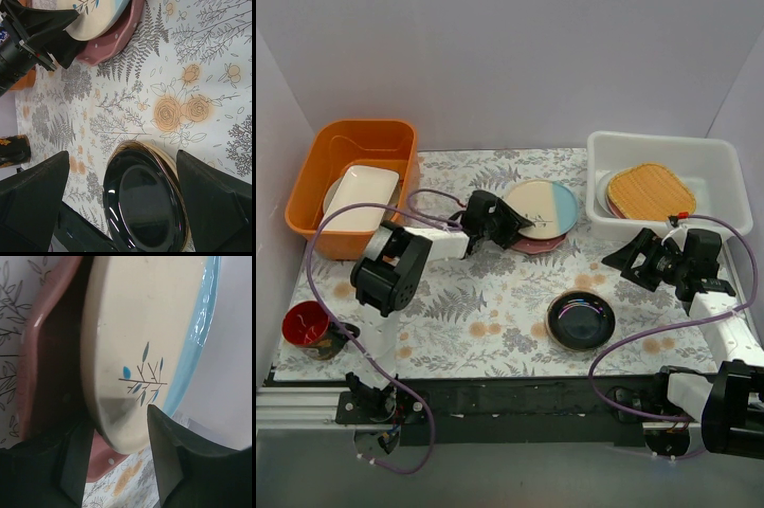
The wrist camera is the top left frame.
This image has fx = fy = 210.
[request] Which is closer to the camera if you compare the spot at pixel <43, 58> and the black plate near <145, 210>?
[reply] The nearer one is the black plate near <145, 210>.
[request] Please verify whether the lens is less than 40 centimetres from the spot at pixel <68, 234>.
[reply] No
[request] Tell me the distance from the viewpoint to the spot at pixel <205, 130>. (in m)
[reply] Estimated at 0.22 metres.
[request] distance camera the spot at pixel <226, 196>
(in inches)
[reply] Roughly 3 inches from the viewpoint.
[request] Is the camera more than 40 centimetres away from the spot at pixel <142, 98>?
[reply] No
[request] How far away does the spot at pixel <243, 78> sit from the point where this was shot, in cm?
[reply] 19 centimetres.
